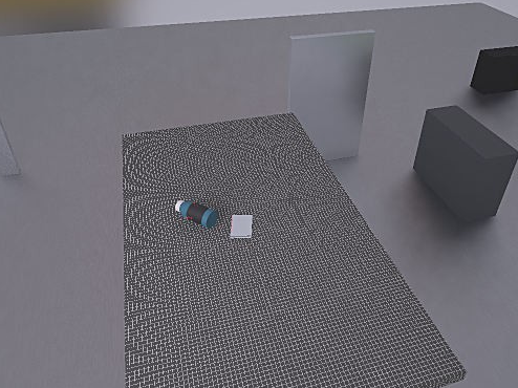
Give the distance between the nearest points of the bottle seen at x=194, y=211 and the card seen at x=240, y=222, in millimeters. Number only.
38
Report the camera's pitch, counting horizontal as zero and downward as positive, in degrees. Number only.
39
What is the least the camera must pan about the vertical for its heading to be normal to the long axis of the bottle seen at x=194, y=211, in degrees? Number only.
32
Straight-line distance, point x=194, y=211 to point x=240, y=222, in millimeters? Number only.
124
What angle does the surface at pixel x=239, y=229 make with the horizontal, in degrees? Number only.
0
